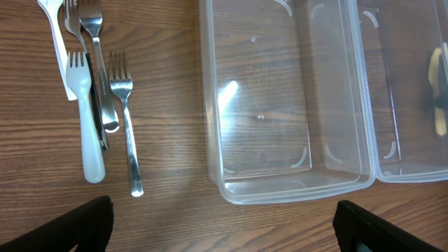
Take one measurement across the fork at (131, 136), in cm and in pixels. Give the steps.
Physical span ≈ 18.1 cm
Endpoints: (115, 52), (142, 193)
Span in the image = √((142 - 115)² + (193 - 52)²) = 144 px
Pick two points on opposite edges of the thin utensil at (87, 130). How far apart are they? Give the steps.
Physical span ≈ 15.6 cm
Endpoints: (74, 53), (97, 182)
Span in the image = √((97 - 74)² + (182 - 53)²) = 131 px
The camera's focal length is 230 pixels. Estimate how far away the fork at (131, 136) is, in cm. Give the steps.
Distance = focal length × physical span / span in the image = 230 × 18.1 / 144 = 28.9 cm
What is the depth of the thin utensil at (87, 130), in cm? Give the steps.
Distance = focal length × physical span / span in the image = 230 × 15.6 / 131 = 27.4 cm
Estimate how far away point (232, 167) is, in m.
0.311
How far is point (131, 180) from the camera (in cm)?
27.2
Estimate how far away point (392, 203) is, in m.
0.382
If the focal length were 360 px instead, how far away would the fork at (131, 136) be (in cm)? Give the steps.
Distance = focal length × physical span / span in the image = 360 × 18.1 / 144 = 45.3 cm
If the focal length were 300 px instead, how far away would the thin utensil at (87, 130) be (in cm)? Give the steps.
Distance = focal length × physical span / span in the image = 300 × 15.6 / 131 = 35.7 cm
